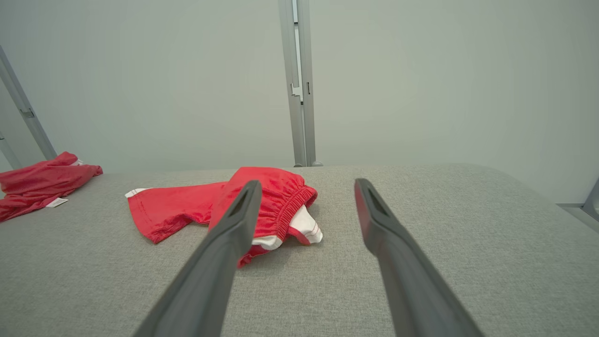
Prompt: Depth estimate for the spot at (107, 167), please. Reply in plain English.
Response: 89.4 cm.

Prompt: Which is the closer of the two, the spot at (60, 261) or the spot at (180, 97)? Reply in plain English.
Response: The spot at (60, 261) sits closer.

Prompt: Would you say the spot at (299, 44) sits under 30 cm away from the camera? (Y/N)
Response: N

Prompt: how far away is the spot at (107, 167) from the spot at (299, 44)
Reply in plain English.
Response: roughly 87.2 cm

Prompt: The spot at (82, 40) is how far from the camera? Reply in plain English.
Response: 69.2 cm, roughly.

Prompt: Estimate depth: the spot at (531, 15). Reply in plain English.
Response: Looks like 55.0 cm.

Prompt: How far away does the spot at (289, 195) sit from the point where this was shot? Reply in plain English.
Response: Roughly 28.0 cm.

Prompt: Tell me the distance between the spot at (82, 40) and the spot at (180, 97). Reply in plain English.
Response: Approximately 35.0 cm.

